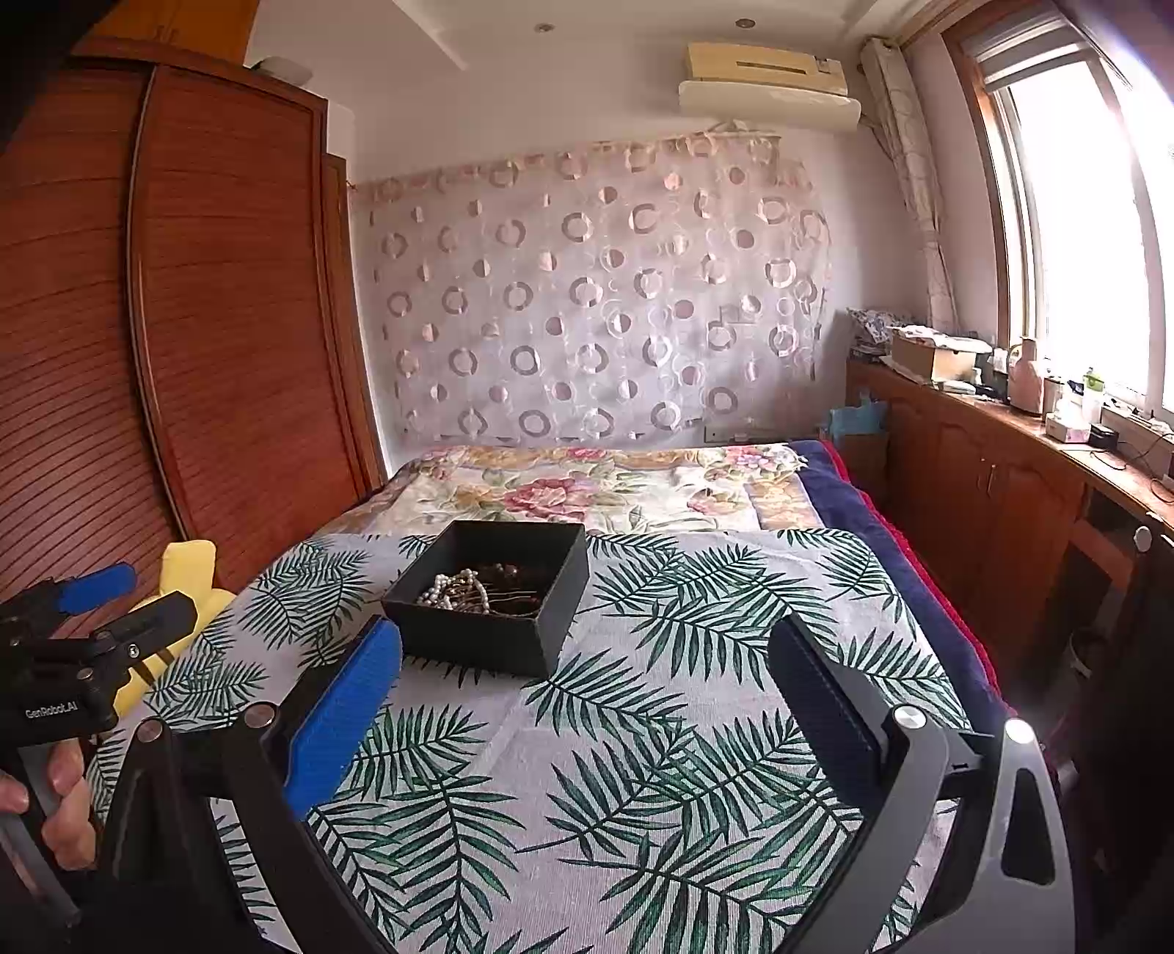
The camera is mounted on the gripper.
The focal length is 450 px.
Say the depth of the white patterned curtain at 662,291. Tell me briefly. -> Roughly 194.4 cm from the viewpoint.
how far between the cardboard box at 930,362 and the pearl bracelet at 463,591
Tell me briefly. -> Looks like 172.9 cm.
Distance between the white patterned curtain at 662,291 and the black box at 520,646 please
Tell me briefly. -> Around 200.3 cm.
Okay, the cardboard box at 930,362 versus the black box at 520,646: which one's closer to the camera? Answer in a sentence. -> The black box is closer to the camera.
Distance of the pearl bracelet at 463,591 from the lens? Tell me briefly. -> Somewhere near 36.6 cm.
